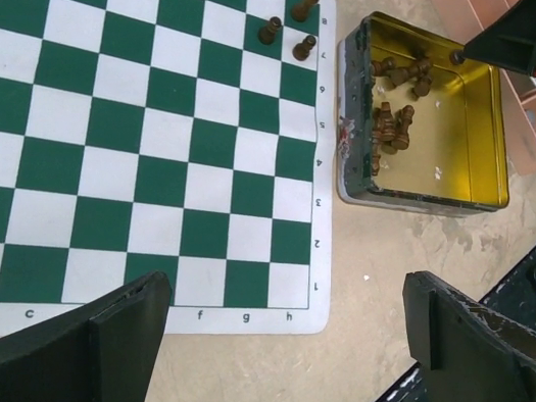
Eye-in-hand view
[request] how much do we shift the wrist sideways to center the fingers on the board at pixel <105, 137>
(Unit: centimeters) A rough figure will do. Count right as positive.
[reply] -15
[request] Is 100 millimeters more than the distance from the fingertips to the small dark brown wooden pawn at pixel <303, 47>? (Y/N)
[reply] N
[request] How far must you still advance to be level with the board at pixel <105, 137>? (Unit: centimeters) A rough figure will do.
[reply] 17
